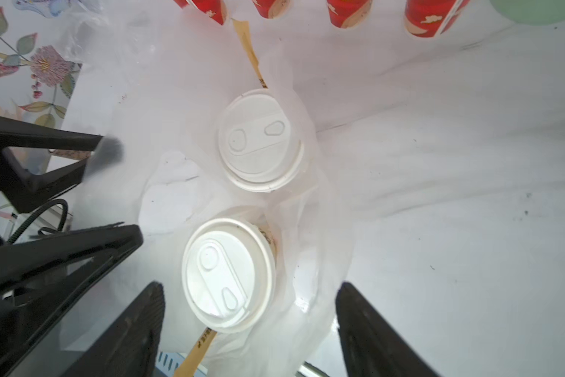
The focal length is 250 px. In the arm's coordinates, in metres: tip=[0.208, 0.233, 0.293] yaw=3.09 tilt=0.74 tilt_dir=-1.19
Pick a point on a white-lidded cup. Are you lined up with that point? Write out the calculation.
White-lidded cup: pixel (260, 145)
Going straight down, the gripper lands at: (320, 234)
Error right in the picture: about -0.028 m
Error up in the picture: about 0.083 m
Picture right, in the arm's axes = (cos(yaw), sin(yaw)) = (cos(3.09), sin(3.09)) = (-0.999, 0.052)
Picture up, in the arm's axes = (-sin(yaw), cos(yaw)) = (-0.052, -0.999)
Move = error right * picture right + error up * picture up = -0.028 * (-0.999, 0.052) + 0.083 * (-0.052, -0.999) = (0.024, -0.084) m
Target = tip + move = (0.208, 0.233) + (0.024, -0.084) = (0.232, 0.149) m
Distance to move = sqrt(0.024^2 + (-0.084)^2) = 0.087 m
Lined up (within 0.02 m)? 0.087 >= 0.02, so no
